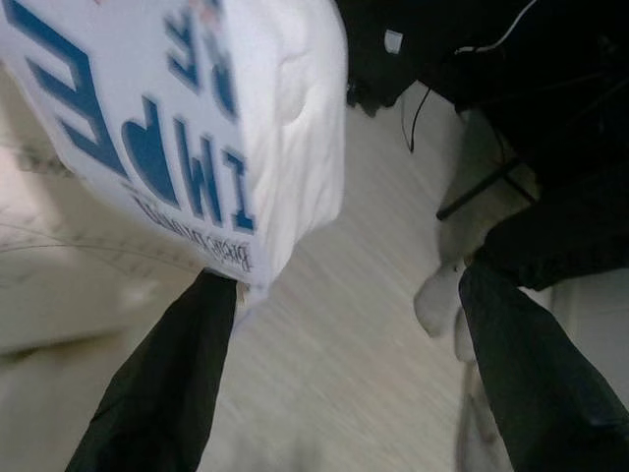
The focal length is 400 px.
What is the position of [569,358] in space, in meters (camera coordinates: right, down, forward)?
(0.045, 0.022, 0.071)

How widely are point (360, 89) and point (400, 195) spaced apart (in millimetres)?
273

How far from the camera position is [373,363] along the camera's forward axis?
2.594ft

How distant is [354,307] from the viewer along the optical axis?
2.657ft

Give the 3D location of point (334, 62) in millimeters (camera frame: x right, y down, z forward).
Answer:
(12, -128, 299)

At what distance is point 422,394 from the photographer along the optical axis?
2.723 feet

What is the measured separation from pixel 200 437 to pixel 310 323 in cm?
67.2

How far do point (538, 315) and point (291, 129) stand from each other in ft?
0.681

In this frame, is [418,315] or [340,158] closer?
[340,158]

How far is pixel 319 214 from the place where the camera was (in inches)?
13.00

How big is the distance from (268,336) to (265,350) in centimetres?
2.4

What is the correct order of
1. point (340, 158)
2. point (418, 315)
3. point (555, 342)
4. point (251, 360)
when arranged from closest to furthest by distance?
point (555, 342), point (340, 158), point (251, 360), point (418, 315)

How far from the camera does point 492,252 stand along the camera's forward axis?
84.4 cm

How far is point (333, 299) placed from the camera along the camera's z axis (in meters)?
0.789

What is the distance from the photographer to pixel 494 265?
2.804 ft

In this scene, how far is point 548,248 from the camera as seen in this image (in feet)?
2.559

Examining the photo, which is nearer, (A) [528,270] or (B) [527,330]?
(B) [527,330]

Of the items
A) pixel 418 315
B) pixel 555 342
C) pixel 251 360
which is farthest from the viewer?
pixel 418 315

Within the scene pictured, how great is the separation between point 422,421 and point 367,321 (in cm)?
23.0

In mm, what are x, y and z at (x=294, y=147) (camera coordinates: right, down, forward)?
(-16, -57, 266)

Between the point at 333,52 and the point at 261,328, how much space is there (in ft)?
1.631

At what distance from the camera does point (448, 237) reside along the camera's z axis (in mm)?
1039
